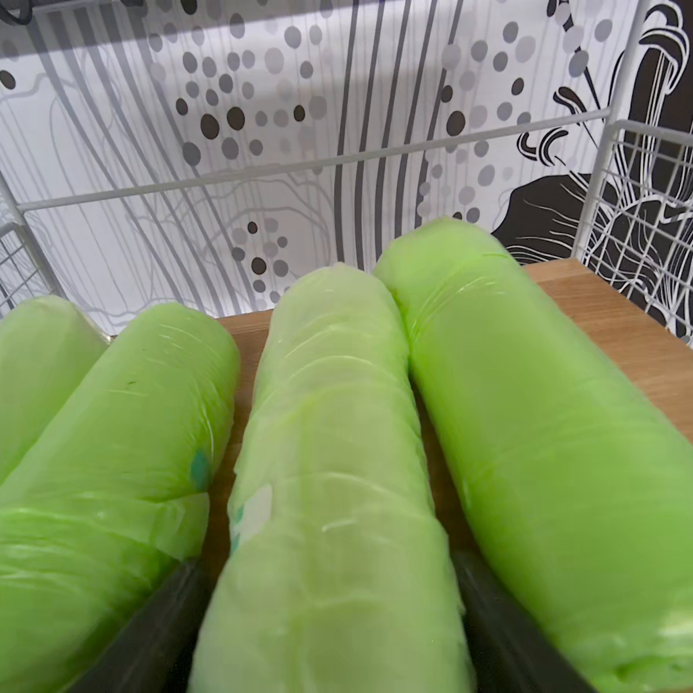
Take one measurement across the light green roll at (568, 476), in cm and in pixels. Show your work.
Physical span ≈ 4.9 cm
Opposite edges: (485, 557), (648, 401)
Apparent span = √((648 − 485)² + (557 − 401)²) = 226 px
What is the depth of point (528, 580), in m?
0.076
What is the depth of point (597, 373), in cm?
9.4
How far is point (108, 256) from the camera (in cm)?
36.2
